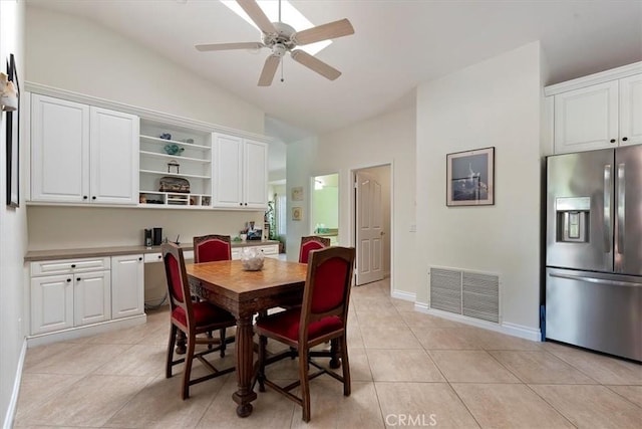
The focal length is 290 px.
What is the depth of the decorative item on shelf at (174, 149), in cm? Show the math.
Edge pixels: (163, 148), (184, 150)
Physical size ≈ 29.4 cm
Size in the image = √((184 − 163)² + (150 − 148)²) = 21 px
Distance from the camera = focal length × physical size / size in the image = 290 × 29.4 / 21 = 406.0 cm
